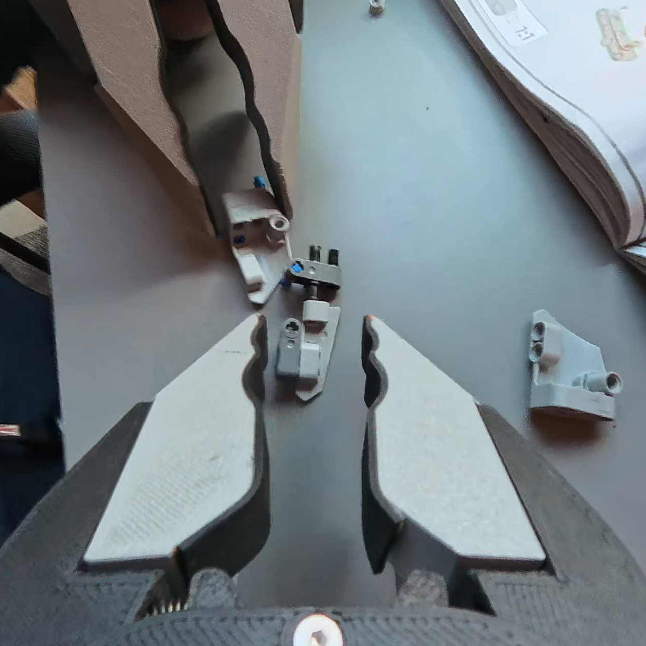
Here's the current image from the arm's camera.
Is the spare grey panel seen at x=570, y=373 out past 30cm from the camera?
Answer:
Nope.
What distance separates the point at x=76, y=174 from the camera? Tell me briefly.
Answer:
Maybe 21.6cm.
Checking: how far is the point at x=205, y=553 from my camera right now? Tell me briefly.
Answer:
About 6.1cm.
Range to the open booklet seen at x=622, y=54? Tell me briefly.
Answer:
About 17.6cm from the camera.
Could you check if the point at x=109, y=179 is closer to the camera than 40cm?
Answer:
Yep.
I want the one farther from the camera, the point at x=167, y=573 or the point at x=476, y=427. Answer in a sentence.
Answer:
The point at x=476, y=427 is more distant.
